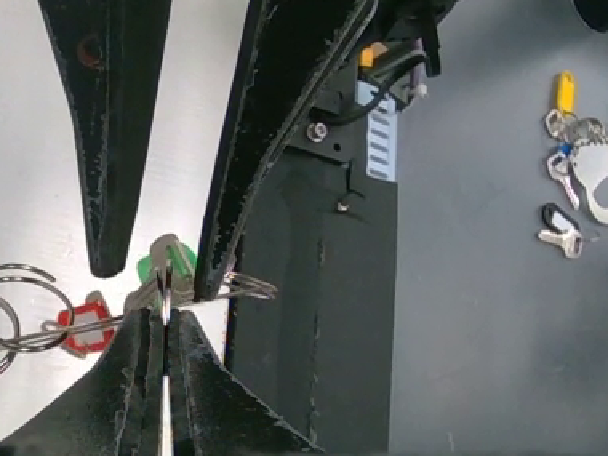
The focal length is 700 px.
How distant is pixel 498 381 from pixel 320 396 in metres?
0.17

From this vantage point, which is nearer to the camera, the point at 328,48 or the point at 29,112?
the point at 328,48

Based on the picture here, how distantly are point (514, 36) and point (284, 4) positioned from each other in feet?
2.00

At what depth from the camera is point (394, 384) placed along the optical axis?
50.4 centimetres

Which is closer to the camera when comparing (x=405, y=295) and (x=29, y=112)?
(x=29, y=112)

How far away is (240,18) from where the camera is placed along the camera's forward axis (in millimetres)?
483

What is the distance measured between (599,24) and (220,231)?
0.71 meters

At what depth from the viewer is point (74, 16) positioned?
11.0 cm

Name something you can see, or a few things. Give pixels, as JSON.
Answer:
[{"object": "green key", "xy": [178, 258]}, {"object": "red key", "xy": [87, 327]}]

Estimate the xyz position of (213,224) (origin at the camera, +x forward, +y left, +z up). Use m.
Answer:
(0.134, 0.018, 0.001)

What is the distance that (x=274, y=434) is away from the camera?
82mm

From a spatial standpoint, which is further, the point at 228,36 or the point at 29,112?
the point at 228,36

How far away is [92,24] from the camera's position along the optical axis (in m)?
0.11

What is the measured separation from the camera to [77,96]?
119 millimetres

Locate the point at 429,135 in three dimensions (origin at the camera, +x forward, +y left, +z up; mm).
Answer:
(577, -95, 73)

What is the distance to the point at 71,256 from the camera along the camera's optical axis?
1.238 feet

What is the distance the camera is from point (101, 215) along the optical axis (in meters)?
0.13

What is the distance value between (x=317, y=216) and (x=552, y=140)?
0.29 metres
